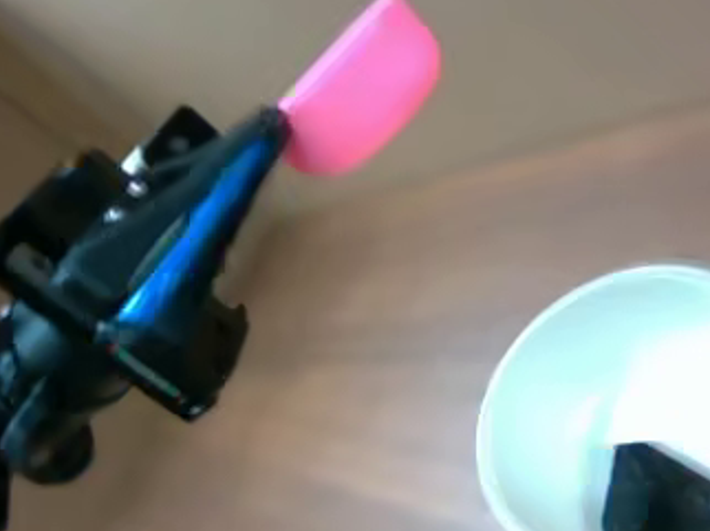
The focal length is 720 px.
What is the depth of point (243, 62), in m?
0.86
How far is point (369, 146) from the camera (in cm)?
24.8
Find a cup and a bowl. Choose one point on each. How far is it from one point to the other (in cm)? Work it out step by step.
Cup: at (360, 84), depth ≈ 24.2 cm
Bowl: at (649, 399), depth ≈ 42.8 cm
Difference across the image ≈ 24.9 cm
Depth difference = 42.8 − 24.2 = 18.6 cm
Total distance = √(difference across the image² + depth difference²) = √(24.9² + 18.6²) = 31.1 cm
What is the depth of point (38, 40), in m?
1.02
